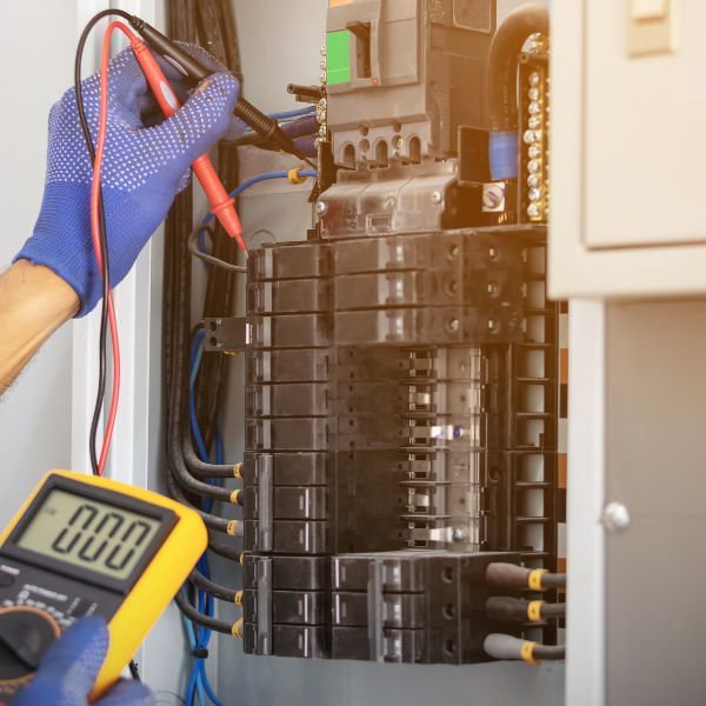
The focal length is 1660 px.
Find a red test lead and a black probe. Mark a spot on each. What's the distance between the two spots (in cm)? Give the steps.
Red test lead: pixel (198, 165), depth: about 102.6 cm
Black probe: pixel (202, 72), depth: about 101.1 cm
Difference across the image: about 5.5 cm
Depth difference = 102.6 - 101.1 = 1.5 cm
Straight-line distance = sqrt(difference across the image^2 + depth difference^2) = sqrt(5.5^2 + 1.5^2) = 5.7 cm
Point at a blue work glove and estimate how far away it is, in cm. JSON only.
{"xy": [124, 170], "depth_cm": 97.7}
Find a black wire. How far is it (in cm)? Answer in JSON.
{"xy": [102, 250], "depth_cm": 96.7}
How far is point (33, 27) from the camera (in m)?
1.136
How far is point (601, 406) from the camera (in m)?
0.805
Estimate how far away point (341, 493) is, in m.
0.943
